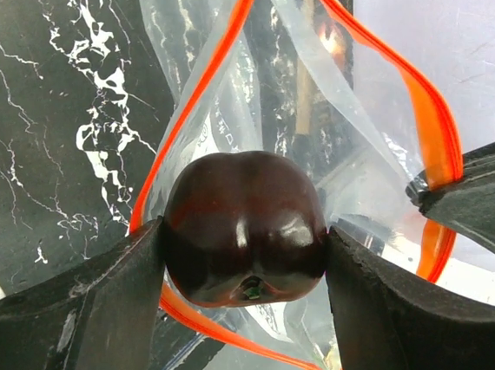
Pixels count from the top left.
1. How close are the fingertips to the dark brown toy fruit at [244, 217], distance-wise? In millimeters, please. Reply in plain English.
The separation between the fingertips and the dark brown toy fruit at [244, 217] measures 29 mm.
